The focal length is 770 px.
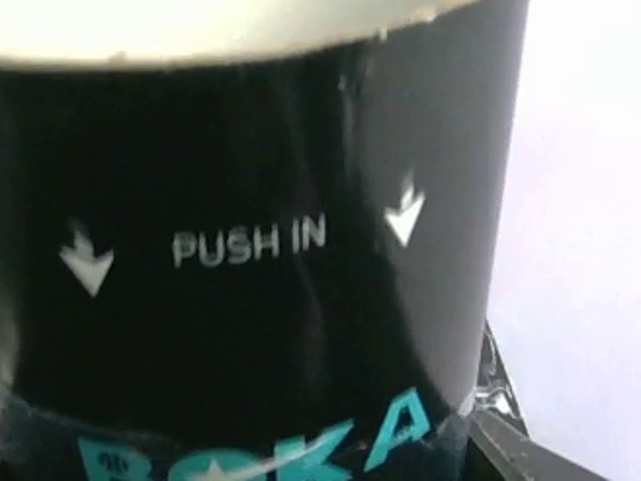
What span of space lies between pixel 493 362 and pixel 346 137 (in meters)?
0.638

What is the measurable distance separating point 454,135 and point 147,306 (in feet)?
0.100

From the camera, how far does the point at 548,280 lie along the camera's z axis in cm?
66.4

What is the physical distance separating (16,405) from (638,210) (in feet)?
2.001

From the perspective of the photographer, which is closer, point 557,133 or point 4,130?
point 4,130

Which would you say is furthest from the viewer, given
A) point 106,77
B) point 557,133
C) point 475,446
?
point 557,133

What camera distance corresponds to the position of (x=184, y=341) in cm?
6.7

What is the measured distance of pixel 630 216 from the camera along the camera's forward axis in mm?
621

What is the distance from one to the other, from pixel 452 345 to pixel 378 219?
0.080 feet

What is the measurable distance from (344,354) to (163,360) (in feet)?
0.057

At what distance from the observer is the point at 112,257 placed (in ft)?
0.204

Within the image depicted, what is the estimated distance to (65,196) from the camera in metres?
0.059

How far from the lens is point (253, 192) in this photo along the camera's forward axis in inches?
2.38

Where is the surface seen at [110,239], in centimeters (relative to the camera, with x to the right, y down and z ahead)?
(-1.7, 0.0, 6.1)

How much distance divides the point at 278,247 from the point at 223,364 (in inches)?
0.50

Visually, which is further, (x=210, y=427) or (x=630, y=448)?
(x=630, y=448)

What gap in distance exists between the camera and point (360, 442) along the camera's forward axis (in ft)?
0.262

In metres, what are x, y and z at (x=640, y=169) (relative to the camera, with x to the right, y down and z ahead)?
(0.248, -0.054, 0.620)

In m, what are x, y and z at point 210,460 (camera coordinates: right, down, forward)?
(-0.011, 0.022, 0.074)

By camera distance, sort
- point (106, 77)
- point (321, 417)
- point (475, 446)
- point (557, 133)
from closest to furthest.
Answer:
point (106, 77), point (321, 417), point (475, 446), point (557, 133)

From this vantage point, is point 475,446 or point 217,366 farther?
point 475,446

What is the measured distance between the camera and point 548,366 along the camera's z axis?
2.153 ft

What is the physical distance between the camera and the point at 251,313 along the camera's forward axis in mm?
67
